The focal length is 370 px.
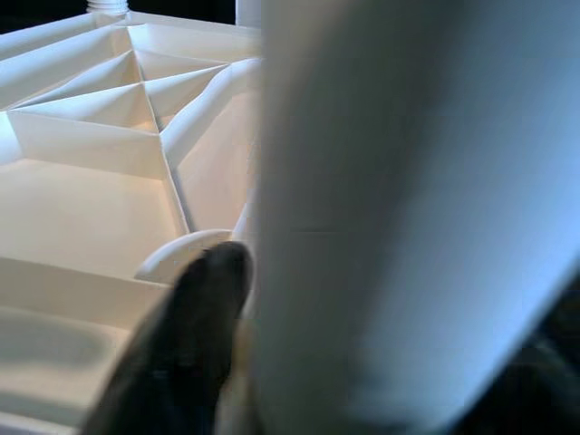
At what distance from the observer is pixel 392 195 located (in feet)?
0.152

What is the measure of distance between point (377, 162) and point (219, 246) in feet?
0.166

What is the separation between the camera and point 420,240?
0.048 meters

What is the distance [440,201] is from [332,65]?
0.022m

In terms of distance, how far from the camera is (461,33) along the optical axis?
0.040 m

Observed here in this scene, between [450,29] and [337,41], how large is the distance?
0.014 m

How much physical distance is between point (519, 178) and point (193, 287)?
57mm

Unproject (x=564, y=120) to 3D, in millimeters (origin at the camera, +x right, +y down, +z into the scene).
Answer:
(32, -11, 43)

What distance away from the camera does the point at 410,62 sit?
4.2cm

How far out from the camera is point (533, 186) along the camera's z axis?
0.045 meters

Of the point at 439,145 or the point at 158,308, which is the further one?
the point at 158,308

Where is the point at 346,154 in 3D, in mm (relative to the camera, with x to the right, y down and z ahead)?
(7, -8, 48)

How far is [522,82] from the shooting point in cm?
4.1

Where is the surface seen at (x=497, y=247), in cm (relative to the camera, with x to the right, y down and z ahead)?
(2.8, 0.5, 4.8)

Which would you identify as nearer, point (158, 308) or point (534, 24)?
point (534, 24)

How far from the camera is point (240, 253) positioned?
0.272 feet

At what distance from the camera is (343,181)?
1.92 inches

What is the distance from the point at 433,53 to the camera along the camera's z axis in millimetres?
41

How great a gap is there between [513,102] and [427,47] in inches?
0.47

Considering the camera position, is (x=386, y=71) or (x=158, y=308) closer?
(x=386, y=71)
